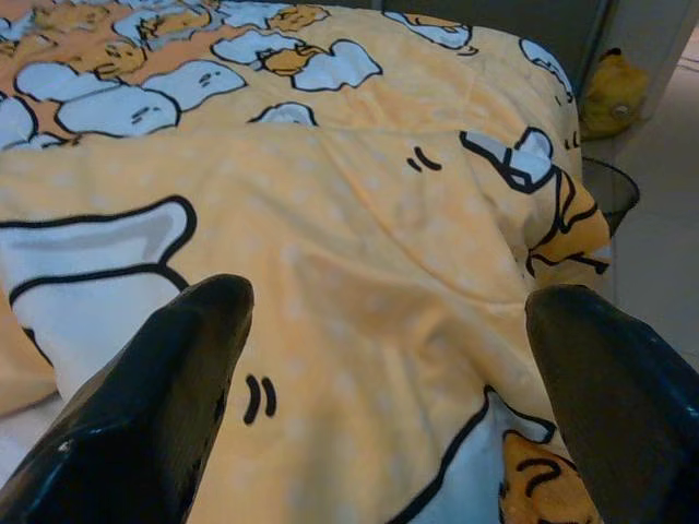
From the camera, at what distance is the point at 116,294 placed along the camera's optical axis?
0.223m

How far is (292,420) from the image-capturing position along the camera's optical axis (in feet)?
0.669

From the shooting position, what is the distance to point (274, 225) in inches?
9.82

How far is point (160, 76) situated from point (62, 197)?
329mm

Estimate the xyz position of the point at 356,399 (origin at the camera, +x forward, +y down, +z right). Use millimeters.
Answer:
(216, 67, 2)

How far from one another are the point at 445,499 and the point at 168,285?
174 mm

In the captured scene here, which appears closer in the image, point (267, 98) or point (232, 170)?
point (232, 170)

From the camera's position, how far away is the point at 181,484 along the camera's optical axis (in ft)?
0.222

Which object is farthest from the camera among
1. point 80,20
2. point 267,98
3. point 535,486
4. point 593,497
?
point 80,20

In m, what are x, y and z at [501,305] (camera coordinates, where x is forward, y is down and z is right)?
(0.277, 0.027, 0.093)

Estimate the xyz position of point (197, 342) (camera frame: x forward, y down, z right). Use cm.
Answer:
(7.3, 1.3, -2.5)

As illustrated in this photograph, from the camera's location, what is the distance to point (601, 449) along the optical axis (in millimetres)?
75

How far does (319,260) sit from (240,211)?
5.5cm

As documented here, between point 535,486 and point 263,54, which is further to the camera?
point 263,54

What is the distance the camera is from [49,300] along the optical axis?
218mm

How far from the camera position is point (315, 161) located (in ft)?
0.959

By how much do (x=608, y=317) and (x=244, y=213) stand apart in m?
0.209

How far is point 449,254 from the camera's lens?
0.938 ft

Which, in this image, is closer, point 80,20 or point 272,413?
point 272,413

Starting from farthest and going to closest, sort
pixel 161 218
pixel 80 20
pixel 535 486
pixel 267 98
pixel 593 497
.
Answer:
pixel 80 20 → pixel 267 98 → pixel 535 486 → pixel 161 218 → pixel 593 497

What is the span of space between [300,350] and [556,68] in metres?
0.615

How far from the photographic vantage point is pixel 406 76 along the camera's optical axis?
1.681 feet

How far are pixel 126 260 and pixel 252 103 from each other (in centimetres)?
27.8
